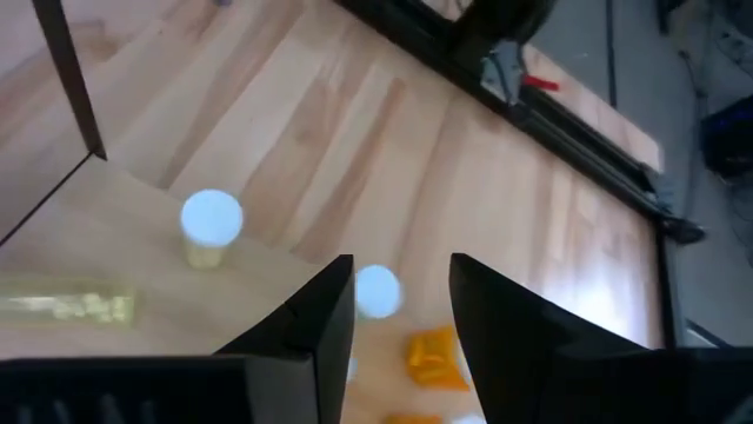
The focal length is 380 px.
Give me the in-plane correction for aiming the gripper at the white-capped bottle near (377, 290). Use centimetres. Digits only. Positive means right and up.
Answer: -0.8, -5.1
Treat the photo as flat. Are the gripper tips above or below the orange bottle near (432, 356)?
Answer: above
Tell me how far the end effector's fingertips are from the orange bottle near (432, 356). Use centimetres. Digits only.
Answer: 15.1
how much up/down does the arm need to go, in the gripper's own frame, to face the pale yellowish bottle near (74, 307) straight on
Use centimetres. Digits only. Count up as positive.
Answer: -5.6
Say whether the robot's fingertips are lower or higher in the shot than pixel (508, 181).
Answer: lower
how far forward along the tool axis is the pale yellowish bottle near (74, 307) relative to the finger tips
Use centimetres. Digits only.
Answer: 6.1
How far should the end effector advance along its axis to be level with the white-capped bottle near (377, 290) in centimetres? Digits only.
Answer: 7.2
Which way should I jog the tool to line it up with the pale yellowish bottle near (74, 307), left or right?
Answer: left
